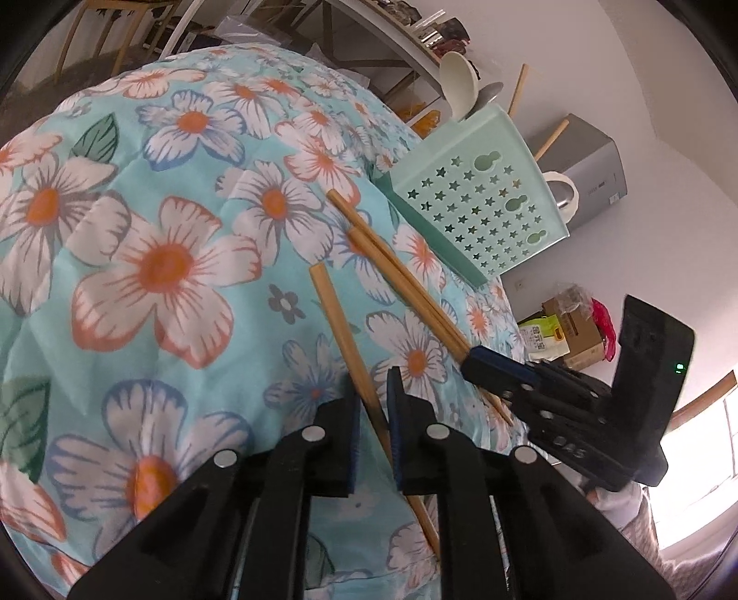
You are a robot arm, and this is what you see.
<question>Work out how far pixel (x=500, y=102) is from the camera's viewpoint.</question>
<answer>~1581 millimeters</answer>
<question>Could you tell me how far apart pixel (x=195, y=127) and pixel (x=600, y=209) really are?</question>
<answer>~2552 millimeters</answer>
<question>What is the Euclidean distance between pixel (x=472, y=143) and pixel (x=418, y=86)?</question>
<answer>~1947 millimeters</answer>
